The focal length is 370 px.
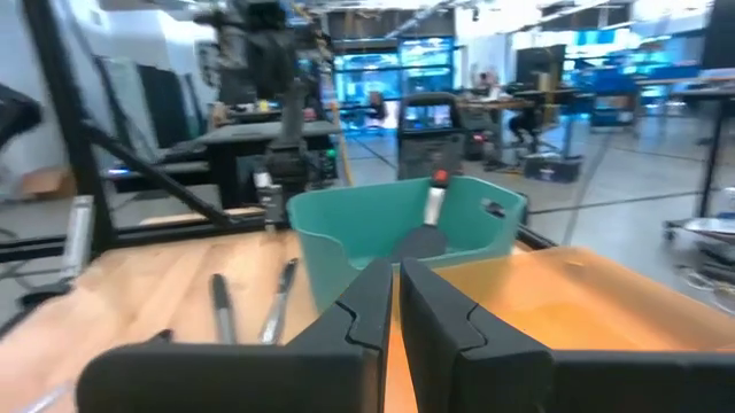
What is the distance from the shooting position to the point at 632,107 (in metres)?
5.030

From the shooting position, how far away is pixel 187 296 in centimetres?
51.4

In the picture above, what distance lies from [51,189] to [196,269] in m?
4.056

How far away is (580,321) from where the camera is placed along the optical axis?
40.3 cm

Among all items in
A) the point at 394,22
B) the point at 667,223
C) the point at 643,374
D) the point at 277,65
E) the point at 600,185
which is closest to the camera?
the point at 643,374

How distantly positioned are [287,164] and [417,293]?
655 millimetres

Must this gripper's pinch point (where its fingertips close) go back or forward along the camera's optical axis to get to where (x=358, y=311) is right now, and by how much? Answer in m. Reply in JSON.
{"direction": "back", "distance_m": 0.039}

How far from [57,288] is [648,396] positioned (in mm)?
713

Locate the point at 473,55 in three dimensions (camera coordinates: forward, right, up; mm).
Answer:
(5196, 1545, 2150)

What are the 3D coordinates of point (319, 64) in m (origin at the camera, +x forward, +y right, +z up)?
(0.552, -0.065, 0.214)

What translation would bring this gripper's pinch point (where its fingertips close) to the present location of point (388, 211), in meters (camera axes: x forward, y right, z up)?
(0.458, 0.027, 0.014)

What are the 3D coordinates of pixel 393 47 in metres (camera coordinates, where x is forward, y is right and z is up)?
(5.235, 0.418, 2.276)

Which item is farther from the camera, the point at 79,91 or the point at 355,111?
the point at 355,111

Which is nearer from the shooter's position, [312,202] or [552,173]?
[312,202]

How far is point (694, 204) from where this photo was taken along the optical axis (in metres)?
3.127

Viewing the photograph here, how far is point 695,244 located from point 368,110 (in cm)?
395.5

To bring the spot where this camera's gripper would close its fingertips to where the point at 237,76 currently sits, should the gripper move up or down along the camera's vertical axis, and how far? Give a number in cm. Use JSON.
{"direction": "up", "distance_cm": 19.6}

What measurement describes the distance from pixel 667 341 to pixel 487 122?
16.266 feet

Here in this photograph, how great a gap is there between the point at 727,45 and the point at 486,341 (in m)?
3.099

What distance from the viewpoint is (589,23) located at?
4967mm

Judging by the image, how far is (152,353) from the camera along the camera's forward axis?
3.4 cm

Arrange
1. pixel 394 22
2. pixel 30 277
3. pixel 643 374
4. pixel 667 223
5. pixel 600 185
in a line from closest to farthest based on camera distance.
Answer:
1. pixel 643 374
2. pixel 30 277
3. pixel 667 223
4. pixel 600 185
5. pixel 394 22

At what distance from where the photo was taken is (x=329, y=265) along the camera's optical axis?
1.272 feet

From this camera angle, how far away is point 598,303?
0.417 m

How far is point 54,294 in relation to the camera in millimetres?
540

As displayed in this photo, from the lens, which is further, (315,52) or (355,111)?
(355,111)

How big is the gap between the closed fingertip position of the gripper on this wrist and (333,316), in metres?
0.044
